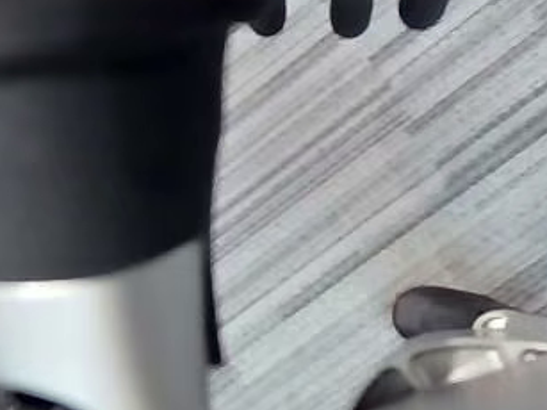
> Report the depth value at the spot at column 212, row 163.
A. 3.4 cm
B. 2.0 cm
C. 5.8 cm
C. 5.8 cm
> So how far away from us is the spot at column 234, row 211 in this picture?
A. 8.9 cm
B. 66.1 cm
C. 33.9 cm
D. 17.4 cm
B. 66.1 cm
> The spot at column 72, row 161 closer than the spot at column 318, row 90?
A. No
B. Yes
B. Yes
